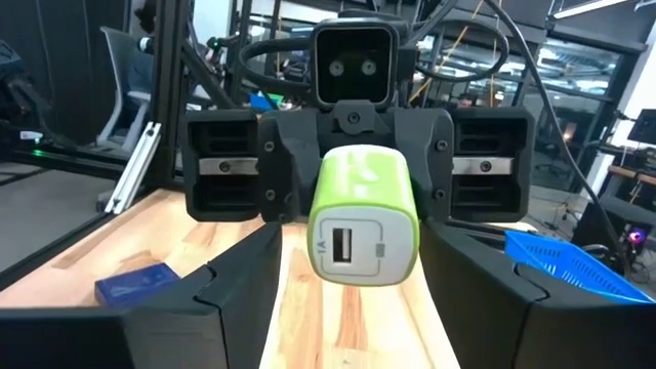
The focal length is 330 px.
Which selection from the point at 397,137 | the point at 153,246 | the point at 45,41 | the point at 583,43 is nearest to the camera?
the point at 397,137

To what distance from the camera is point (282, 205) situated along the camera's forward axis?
0.565ft

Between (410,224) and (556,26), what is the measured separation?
19.205ft

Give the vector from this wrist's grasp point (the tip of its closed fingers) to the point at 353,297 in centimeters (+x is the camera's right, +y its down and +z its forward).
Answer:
(1.9, 11.0, 25.9)

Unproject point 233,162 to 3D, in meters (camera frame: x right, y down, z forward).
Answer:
(-0.052, -0.011, 0.186)

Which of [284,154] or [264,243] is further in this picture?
[284,154]

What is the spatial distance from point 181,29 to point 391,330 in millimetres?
480

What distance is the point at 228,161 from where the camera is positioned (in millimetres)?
186

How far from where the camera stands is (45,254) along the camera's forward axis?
1.087ft

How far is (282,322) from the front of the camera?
0.31m

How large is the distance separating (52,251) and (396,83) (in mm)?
376

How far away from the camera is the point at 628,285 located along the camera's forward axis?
1.328 feet

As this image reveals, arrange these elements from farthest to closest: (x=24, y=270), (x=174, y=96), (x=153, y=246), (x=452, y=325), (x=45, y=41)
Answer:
(x=45, y=41) → (x=174, y=96) → (x=153, y=246) → (x=24, y=270) → (x=452, y=325)

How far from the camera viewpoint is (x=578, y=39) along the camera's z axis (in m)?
4.53

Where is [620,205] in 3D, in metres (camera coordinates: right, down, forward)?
(2.656, 0.216, 2.966)

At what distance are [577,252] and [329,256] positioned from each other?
56.1cm

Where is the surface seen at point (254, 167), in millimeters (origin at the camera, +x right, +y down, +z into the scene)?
(-40, -8, 186)

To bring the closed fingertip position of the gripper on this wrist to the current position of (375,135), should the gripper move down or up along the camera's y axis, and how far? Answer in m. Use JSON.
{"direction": "up", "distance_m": 0.044}

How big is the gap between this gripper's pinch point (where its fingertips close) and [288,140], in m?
0.07

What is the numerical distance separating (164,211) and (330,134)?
0.38 meters

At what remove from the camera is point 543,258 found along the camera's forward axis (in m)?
0.52

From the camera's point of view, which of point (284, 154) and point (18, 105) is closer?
point (284, 154)

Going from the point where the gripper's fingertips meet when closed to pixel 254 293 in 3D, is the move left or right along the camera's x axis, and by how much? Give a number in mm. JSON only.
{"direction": "left", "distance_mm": 27}

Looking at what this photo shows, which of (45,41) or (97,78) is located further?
(97,78)

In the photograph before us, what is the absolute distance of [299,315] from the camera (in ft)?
1.07

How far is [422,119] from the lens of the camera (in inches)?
6.37

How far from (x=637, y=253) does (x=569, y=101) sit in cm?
277.0
